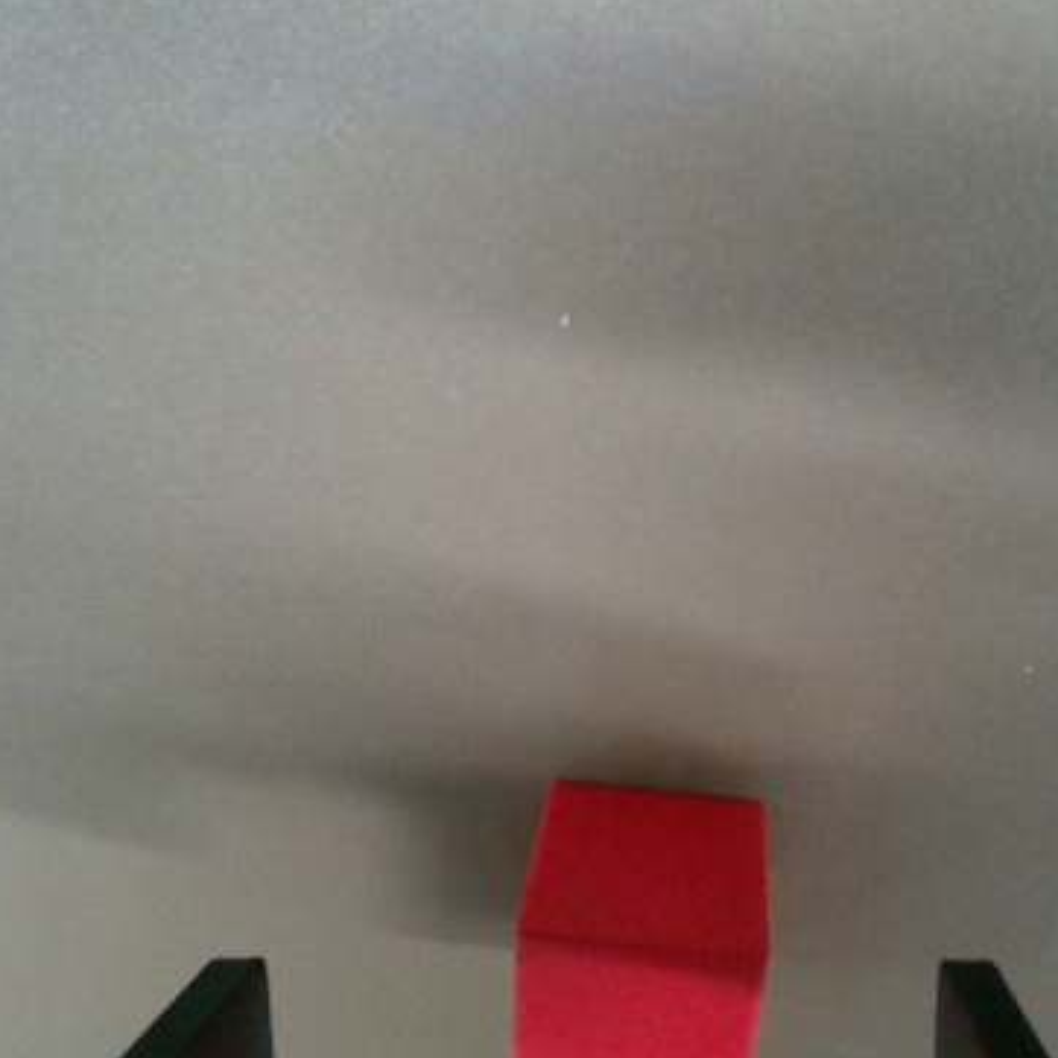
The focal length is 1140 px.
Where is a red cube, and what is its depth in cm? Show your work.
Position in the image: (644, 927)
Opposite edges: (519, 939), (764, 964)
Span in the image = √((764 - 519)² + (964 - 939)²) = 246 px
Actual span ≈ 3.1 cm
Depth = focal length × actual span / span in the image = 1140 × 3.1 / 246 = 14.4 cm
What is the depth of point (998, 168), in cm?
13.7
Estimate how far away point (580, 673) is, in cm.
17.0
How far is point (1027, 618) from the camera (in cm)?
16.1
